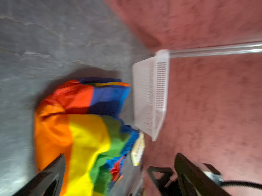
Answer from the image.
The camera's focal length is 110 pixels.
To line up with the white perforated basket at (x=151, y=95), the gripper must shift right.
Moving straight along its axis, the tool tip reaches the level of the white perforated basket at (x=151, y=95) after 12 inches.
